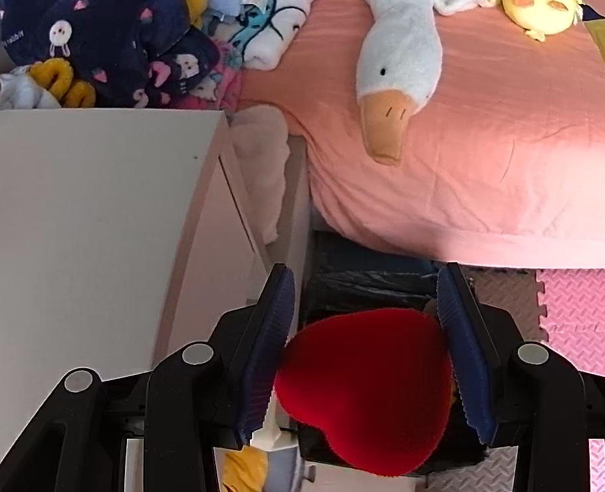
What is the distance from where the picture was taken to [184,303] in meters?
0.23

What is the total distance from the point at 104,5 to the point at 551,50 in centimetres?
85.1

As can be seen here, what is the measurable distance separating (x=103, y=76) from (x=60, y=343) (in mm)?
342

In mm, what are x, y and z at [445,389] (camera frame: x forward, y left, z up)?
(96, -35, -38)

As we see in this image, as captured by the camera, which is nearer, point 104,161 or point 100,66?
point 104,161

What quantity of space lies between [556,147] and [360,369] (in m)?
0.70

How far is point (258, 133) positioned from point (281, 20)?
240 mm

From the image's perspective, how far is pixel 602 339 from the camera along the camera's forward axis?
0.83 m

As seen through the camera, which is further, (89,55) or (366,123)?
(366,123)

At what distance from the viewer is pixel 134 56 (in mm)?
407

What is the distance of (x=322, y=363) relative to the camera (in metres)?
0.10

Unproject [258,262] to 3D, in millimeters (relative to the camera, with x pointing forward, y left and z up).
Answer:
(433, 47, -18)

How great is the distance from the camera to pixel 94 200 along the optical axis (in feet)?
0.77

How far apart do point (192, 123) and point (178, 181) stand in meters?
0.05

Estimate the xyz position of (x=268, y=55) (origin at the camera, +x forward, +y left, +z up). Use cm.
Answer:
(63.6, 6.5, 31.5)

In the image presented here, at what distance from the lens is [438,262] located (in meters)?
0.96

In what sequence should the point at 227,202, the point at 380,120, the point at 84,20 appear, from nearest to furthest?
the point at 227,202
the point at 84,20
the point at 380,120

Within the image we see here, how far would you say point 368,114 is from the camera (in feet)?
1.91

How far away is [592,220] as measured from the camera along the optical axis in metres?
0.71

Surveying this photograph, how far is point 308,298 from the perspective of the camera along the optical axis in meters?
0.76

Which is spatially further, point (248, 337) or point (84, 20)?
point (84, 20)

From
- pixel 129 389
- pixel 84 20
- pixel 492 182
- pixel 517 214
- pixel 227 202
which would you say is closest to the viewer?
pixel 129 389

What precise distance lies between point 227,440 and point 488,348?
5.5cm
